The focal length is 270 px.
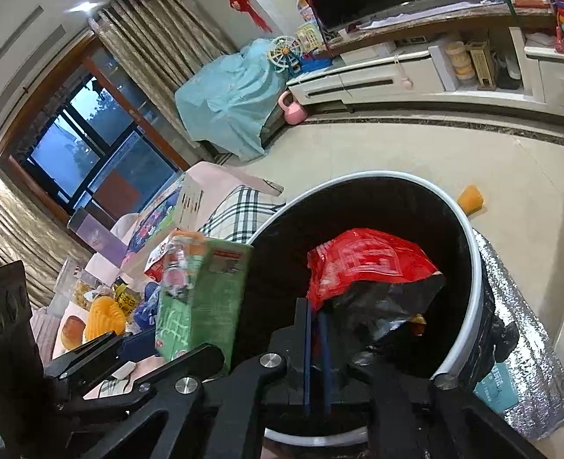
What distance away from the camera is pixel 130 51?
1.87 m

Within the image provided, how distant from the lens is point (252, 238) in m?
0.25

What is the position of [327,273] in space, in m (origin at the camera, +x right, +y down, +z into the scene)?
(0.021, 0.020, 0.123)

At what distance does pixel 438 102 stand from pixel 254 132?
1.21 meters

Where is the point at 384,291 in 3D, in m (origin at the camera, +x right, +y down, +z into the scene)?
(0.043, 0.026, 0.107)

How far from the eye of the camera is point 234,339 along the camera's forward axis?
147 millimetres

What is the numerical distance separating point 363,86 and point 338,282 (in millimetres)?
1396

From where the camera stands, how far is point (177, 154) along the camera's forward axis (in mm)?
2638

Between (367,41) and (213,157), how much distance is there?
191.4 cm

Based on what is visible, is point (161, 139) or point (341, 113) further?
point (161, 139)

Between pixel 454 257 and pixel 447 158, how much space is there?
87.6cm

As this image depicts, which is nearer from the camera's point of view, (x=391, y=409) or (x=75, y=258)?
(x=391, y=409)

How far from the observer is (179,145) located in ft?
8.59

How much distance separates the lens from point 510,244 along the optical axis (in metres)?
0.50

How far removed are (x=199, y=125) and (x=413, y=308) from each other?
93.80 inches

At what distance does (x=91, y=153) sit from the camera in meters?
3.18

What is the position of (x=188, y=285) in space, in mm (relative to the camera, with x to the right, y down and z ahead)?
(-52, 30, 142)

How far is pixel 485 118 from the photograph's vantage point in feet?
2.58

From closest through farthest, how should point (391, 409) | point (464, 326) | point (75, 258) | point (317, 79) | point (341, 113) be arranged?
1. point (391, 409)
2. point (464, 326)
3. point (317, 79)
4. point (341, 113)
5. point (75, 258)

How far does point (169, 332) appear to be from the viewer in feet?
0.49

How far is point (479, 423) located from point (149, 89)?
9.215 ft

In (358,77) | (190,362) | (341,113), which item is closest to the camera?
(190,362)

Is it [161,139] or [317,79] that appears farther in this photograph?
[161,139]
